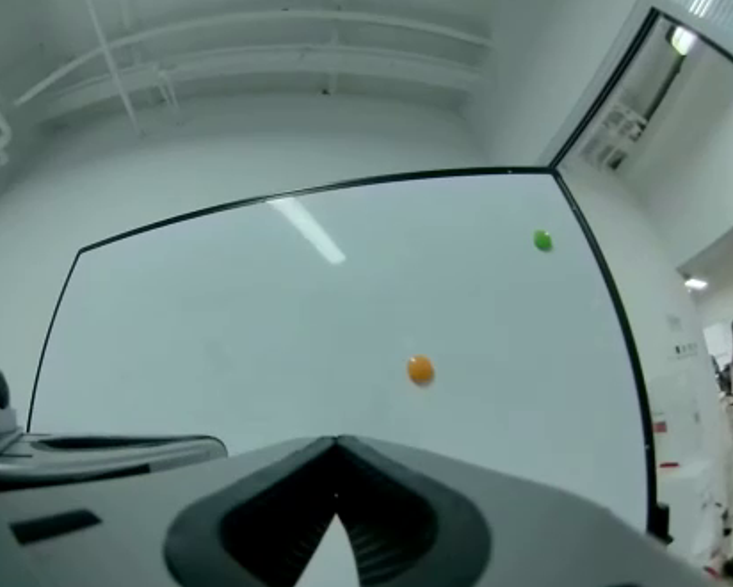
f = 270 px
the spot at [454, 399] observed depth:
30.0 centimetres
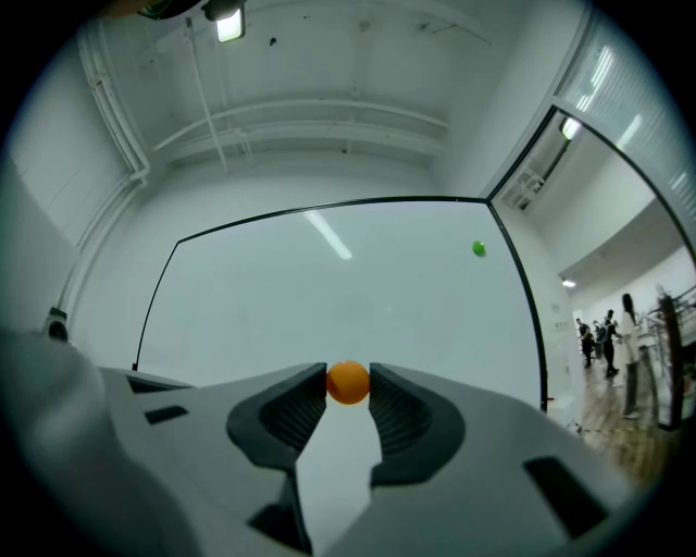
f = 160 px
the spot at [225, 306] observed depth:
33.5 centimetres
